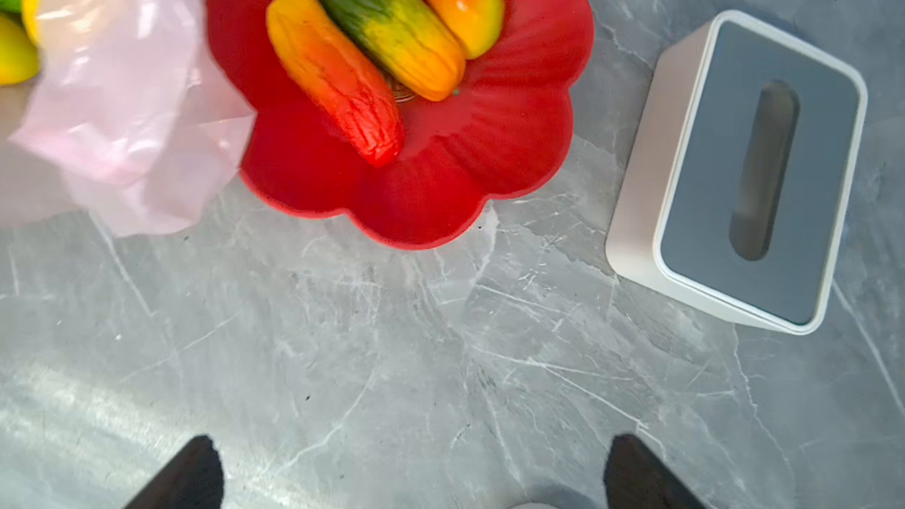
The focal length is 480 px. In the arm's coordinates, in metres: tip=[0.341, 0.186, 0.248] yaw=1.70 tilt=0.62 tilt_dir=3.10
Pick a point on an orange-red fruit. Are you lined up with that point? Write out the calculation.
Orange-red fruit: pixel (324, 62)
Going straight down, the gripper lands at: (372, 317)
Offset right in the image ≈ -0.032 m
Offset up in the image ≈ 0.148 m
Image right, in the arm's axes = (cos(yaw), sin(yaw)) = (cos(1.70), sin(1.70)) = (-0.129, 0.992)
Image up, in the arm's axes = (-sin(yaw), cos(yaw)) = (-0.992, -0.129)
Move = offset right × image right + offset up × image up = -0.032 × (-0.129, 0.992) + 0.148 × (-0.992, -0.129) = (-0.143, -0.051) m
New position = tip + move = (0.341, 0.186) + (-0.143, -0.051) = (0.198, 0.135) m
Length of the move = √((-0.143)² + (-0.051)²) = 0.152 m
Lined up (within 0.02 m)? 0.152 ≥ 0.02, so no
